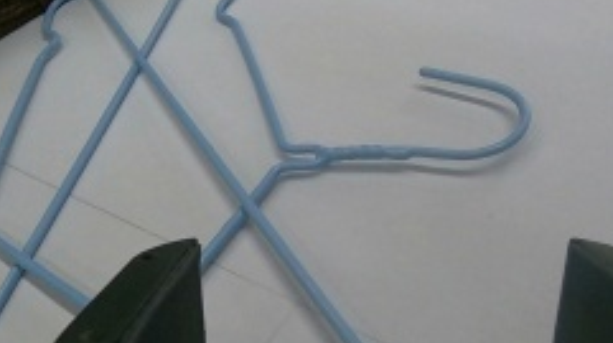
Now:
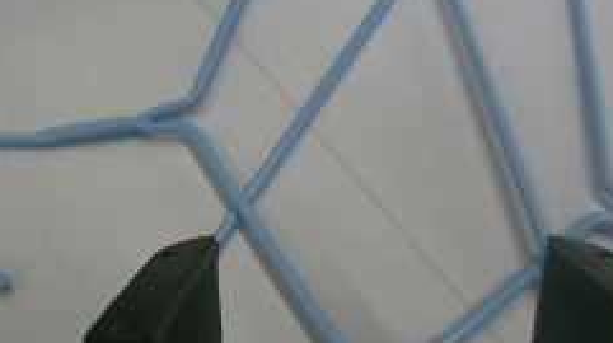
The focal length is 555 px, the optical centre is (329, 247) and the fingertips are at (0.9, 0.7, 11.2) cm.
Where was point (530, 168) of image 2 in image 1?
[230, 158]
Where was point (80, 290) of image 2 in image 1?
out of view
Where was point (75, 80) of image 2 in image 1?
out of view
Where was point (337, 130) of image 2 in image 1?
[90, 191]
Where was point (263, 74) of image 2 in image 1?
[31, 178]
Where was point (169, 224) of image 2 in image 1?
out of view
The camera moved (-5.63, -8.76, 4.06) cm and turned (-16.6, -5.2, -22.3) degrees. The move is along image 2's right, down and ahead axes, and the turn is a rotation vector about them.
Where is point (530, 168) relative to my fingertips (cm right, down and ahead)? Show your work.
In image 1: (230, 158)
Lens distortion: small
Corrected for the turn = (230, 158) rotated by (16.6, 5.2, 22.3) degrees = (351, -40)
Parallax in y = -40 - 168 = -208 px
Pixels from centre = -40 - 247 = -287 px
Depth = (focal length * move down - pixels from centre * move ahead) / parallax = (555 * (-8.76) - (-287) * 4.06) / (-208) = (-4861.8 - (-1165.22)) / (-208) = -3696.58 / (-208) = 17.8 cm
Right of the camera = (x - centre x) * depth / focal length = (530 - 329) * 17.8 / 555 = 6.4 cm
Down from the camera = (y - centre y) * depth / focal length = (168 - 247) * 17.8 / 555 = -2.5 cm
Offset = (right, down, depth) - fingertips = (6.4, -2.5, 17.8) - (0.9, 0.7, 11.2) = (5.5, -3.2, 6.6) cm
Is that point where the fingertips would close? no
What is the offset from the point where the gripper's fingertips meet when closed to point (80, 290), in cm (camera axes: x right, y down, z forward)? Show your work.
In image 1: out of view, so can't triangulate
Depth by eye ≈ 16.6 cm
Right of the camera = (x - centre x) * depth / focal length = (80 - 329) * 16.6 / 555 = -7.4 cm
Down from the camera = (y - centre y) * depth / focal length = (290 - 247) * 16.6 / 555 = 1.3 cm
Offset = (right, down, depth) - fingertips = (-7.4, 1.3, 16.6) - (0.9, 0.7, 11.2) = (-8.3, 0.6, 5.4) cm
Is that point where the fingertips would close? no
